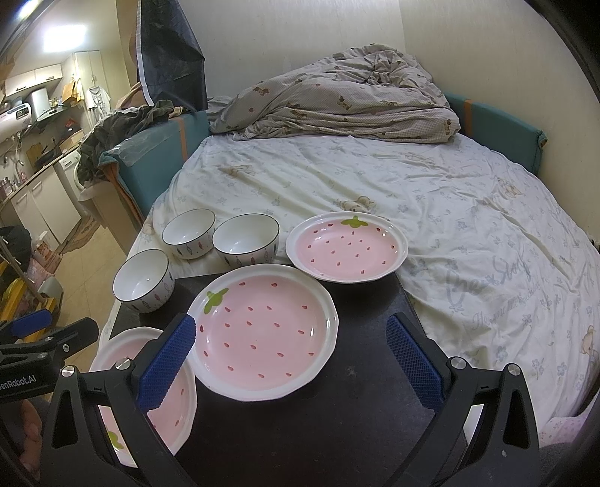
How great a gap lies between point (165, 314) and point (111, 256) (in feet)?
4.57

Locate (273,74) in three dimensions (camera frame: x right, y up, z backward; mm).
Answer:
(-113, 1190, -1234)

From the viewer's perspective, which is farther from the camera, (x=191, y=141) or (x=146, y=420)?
(x=191, y=141)

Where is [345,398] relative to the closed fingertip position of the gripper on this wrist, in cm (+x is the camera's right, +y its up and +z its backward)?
(5.9, -12.7, -8.1)

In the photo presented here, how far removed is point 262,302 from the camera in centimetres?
32.0

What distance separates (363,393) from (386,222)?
0.29 metres

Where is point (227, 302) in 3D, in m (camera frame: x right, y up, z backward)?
(-0.091, -0.076, -0.317)

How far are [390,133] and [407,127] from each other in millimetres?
81

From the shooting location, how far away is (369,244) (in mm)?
388

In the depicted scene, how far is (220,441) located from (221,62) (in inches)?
71.74

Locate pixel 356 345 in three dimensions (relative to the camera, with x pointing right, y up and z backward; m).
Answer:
(0.081, -0.118, -0.258)

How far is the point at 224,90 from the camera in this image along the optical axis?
1.25 meters

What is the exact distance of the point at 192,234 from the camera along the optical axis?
18.03 inches

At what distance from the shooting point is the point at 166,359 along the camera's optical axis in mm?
77

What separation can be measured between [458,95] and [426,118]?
49.0cm

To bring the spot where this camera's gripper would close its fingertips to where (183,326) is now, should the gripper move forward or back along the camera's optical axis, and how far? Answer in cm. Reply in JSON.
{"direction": "back", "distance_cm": 3.2}

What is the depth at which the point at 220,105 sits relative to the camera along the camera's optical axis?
113.6 cm

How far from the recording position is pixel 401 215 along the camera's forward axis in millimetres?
415

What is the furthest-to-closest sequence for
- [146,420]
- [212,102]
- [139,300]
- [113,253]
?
[113,253] → [212,102] → [139,300] → [146,420]

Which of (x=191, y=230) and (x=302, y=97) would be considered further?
(x=302, y=97)

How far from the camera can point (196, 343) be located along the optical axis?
0.26 m

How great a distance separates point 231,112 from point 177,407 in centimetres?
126.5

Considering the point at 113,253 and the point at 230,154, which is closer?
the point at 230,154

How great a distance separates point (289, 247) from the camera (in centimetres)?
36.2

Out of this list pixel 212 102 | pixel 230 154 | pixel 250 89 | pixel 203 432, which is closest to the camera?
pixel 203 432

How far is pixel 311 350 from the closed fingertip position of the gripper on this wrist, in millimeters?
148

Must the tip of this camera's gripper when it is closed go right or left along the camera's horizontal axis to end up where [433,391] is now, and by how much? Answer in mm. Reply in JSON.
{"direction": "right", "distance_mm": 49}
